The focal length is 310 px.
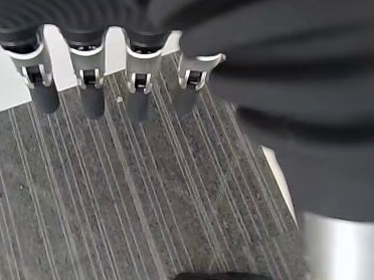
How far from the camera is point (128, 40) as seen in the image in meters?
0.137

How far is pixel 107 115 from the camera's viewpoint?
64.8cm

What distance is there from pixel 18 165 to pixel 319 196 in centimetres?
64.6

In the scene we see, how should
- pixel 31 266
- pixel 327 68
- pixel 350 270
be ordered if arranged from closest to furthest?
pixel 327 68 → pixel 350 270 → pixel 31 266

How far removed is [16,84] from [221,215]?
48.3cm

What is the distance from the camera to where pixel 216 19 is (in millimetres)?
64

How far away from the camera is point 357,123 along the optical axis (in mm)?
67

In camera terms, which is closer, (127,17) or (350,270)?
(127,17)

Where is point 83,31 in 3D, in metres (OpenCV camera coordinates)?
(-0.030, -0.031, 0.090)

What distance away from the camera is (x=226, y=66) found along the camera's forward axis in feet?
0.255

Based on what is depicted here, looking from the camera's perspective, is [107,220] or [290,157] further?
[107,220]

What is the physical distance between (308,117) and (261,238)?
22.53 inches

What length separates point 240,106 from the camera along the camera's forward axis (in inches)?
3.27

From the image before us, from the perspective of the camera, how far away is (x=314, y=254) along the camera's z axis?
0.122 meters

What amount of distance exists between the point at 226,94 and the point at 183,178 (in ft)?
1.793

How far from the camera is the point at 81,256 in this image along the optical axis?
0.565 metres

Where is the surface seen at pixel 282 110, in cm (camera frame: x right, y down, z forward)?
(2.1, -0.6, 7.6)
